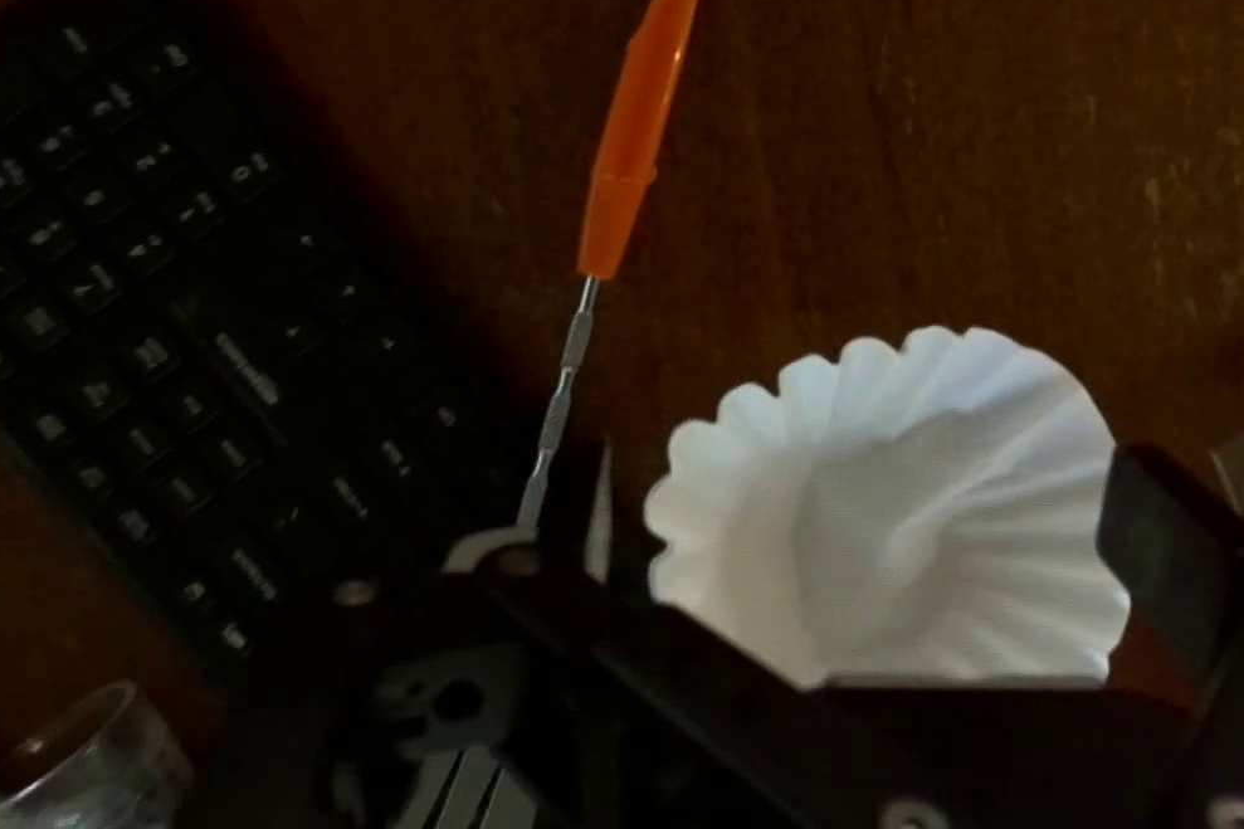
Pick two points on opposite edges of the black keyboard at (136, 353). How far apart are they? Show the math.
Actual span: about 12.6 cm
Edge pixels: (11, 444), (350, 198)
Span in pixels = sqrt((350 - 11)^2 + (444 - 198)^2) = 419 px
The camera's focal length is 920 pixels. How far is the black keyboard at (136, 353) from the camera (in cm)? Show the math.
Distance from the camera = focal length * actual span / span in pixels = 920 * 12.6 / 419 = 27.7 cm
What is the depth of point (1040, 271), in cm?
30.5
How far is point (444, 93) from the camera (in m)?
0.292
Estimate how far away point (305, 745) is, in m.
0.085
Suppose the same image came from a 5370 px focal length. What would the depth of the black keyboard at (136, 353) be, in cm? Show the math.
Distance from the camera = focal length * actual span / span in pixels = 5370 * 12.6 / 419 = 161.5 cm
